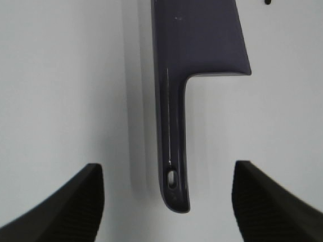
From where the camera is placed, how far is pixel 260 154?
336mm

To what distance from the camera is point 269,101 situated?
33.5 centimetres

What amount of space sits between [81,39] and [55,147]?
0.372 ft

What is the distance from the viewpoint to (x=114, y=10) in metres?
0.292

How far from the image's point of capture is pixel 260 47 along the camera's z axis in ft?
1.079

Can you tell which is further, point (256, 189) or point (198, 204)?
point (198, 204)

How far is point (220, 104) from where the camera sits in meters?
0.322

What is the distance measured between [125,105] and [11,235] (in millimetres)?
233

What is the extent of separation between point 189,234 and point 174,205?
0.129 feet

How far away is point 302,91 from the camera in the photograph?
13.52 inches

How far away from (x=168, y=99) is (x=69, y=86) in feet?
0.344

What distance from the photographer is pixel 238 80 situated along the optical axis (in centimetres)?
32.5

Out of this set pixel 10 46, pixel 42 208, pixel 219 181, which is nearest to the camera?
pixel 42 208

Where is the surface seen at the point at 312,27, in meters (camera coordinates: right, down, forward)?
(0.190, -0.117, 0.343)

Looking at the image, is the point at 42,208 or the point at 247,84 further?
the point at 247,84

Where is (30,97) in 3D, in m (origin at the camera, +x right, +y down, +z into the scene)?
(-0.130, -0.024, 0.279)

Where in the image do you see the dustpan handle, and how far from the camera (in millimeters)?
[176,150], 312 millimeters

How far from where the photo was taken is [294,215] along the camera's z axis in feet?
0.254
